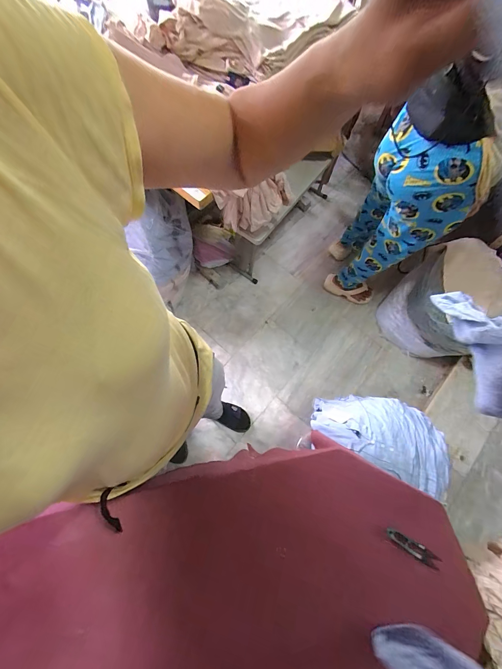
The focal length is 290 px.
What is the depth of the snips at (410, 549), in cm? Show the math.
Edge pixels: (386, 529), (440, 561)
Physical size ≈ 11.8 cm
Size in the image = √((440 - 386)² + (561 - 529)²) = 63 px
Distance = focal length · physical size / size in the image = 290 · 11.8 / 63 = 54.3 cm
